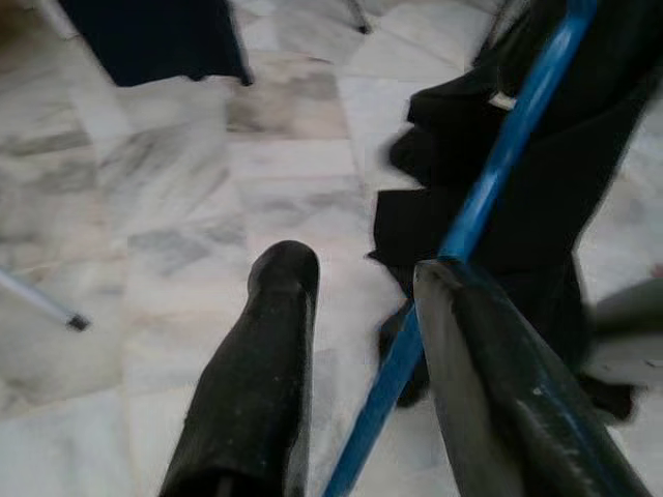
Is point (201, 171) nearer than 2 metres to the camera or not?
Yep
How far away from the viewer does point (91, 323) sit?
~0.873 metres
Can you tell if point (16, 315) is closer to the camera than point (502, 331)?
Nope
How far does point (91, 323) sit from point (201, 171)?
~0.420 metres
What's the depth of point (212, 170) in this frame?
~1.031 metres
